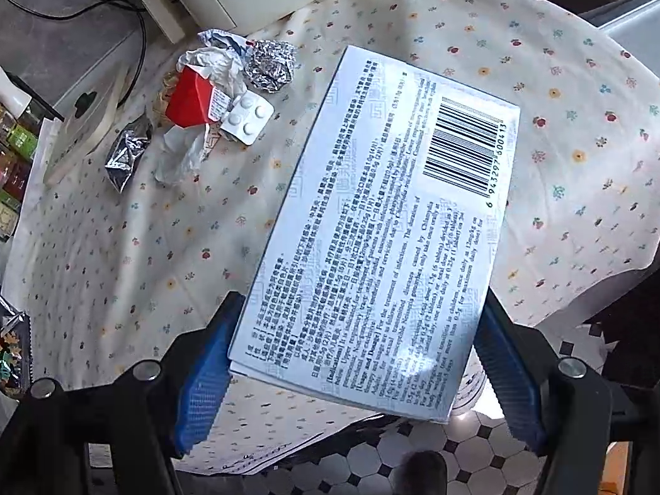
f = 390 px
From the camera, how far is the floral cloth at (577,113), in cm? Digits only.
19.9
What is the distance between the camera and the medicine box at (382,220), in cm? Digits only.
10.4
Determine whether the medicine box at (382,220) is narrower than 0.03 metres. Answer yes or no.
No
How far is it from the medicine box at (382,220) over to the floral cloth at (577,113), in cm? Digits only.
16.5
